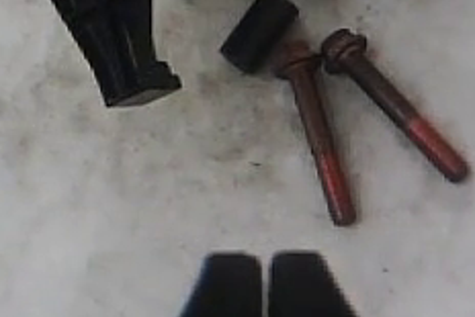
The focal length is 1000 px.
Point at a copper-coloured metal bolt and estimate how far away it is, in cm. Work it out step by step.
Position in the image: (340, 50)
Opposite edges: (327, 38), (466, 162)
Apparent size = sqrt((466 - 327)^2 + (162 - 38)^2) = 186 px
Actual size: about 7.1 cm
Depth = focal length * actual size / apparent size = 1000 * 7.1 / 186 = 38.2 cm
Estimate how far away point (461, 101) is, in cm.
37.9
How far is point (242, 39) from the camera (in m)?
0.41
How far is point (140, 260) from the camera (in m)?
0.40
